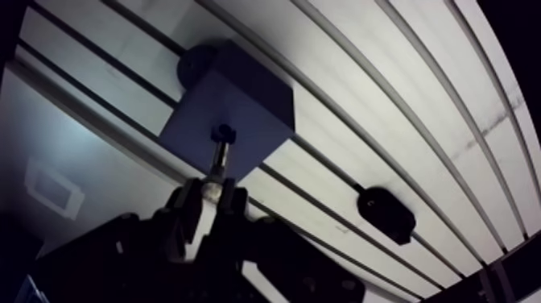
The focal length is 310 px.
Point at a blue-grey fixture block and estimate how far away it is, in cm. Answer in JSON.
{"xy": [239, 97], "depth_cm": 20.4}
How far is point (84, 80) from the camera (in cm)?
27.2
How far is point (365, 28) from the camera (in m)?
0.234
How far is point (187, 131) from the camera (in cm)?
22.2
